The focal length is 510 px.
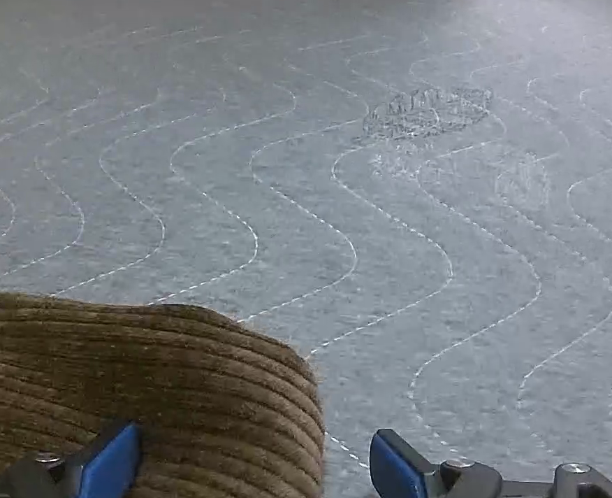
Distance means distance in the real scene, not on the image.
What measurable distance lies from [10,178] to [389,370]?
303 millimetres

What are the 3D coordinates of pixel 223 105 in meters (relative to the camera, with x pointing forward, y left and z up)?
(0.406, 0.064, 0.117)

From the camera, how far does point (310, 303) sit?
0.896ft

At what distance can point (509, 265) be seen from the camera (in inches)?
11.75

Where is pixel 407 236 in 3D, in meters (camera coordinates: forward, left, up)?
(0.310, -0.061, 0.008)

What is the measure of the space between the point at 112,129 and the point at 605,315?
1.222 feet

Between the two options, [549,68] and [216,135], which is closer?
[216,135]

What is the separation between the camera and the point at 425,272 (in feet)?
0.956

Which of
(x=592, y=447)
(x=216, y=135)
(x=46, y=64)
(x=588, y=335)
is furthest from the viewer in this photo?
(x=46, y=64)

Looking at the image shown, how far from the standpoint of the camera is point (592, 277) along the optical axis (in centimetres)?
29.5

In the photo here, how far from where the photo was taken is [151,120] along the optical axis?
39.1 centimetres

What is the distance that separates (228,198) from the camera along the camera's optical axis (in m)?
0.328

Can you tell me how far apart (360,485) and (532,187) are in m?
0.248

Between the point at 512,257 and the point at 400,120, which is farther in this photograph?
the point at 400,120

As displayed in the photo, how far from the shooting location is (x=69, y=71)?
0.457 metres

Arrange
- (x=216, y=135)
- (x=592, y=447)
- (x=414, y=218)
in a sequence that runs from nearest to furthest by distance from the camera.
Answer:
1. (x=592, y=447)
2. (x=414, y=218)
3. (x=216, y=135)

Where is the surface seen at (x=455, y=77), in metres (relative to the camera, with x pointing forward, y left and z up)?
(0.450, -0.139, 0.159)

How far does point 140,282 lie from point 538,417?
224 mm

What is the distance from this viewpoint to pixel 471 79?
0.452 meters

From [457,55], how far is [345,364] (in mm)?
371

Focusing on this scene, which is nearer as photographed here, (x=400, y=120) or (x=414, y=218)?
(x=414, y=218)

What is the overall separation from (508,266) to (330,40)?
30.4 cm

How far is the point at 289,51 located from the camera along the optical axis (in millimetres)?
473
